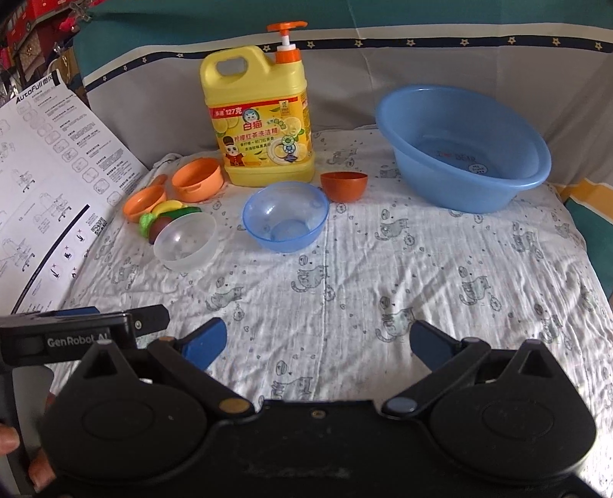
How much distance lies between the spot at (295,303) and the large blue plastic basin at (466,149), point to point?
Answer: Approx. 41.4cm.
How much distance lies between the spot at (200,320) and the spot at (249,313), point to point?
Answer: Approx. 6.0cm.
How much distance lies between the spot at (338,380) and the spot at (341,46), point to point?
Answer: Approx. 51.8cm.
How much distance lies between the spot at (485,250) and the spot at (255,370), point to point?
Answer: Approx. 30.7cm.
What's the range from the camera to the large blue plastic basin at (466,149)?
Answer: Approx. 45.2cm.
Which is further into the scene, the spot at (200,320) or the spot at (255,370)?
Answer: The spot at (200,320).
checking depth order, the spot at (341,46) or the spot at (249,313) nearer the camera?
Answer: The spot at (249,313).
